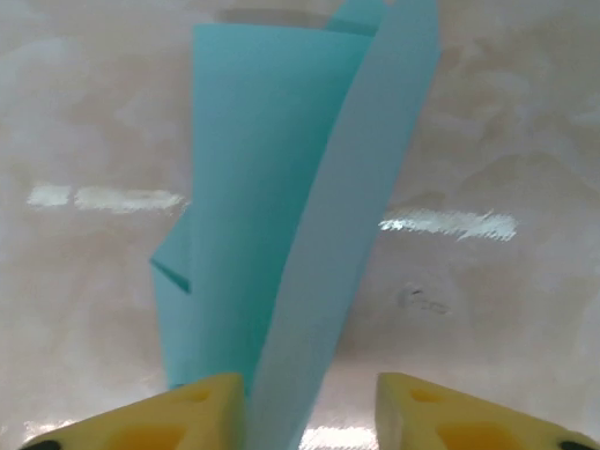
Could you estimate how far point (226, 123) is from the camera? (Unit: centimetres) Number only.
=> 11.8
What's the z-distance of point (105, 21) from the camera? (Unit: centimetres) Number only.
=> 11.8
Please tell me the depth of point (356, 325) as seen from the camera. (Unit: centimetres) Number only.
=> 12.8
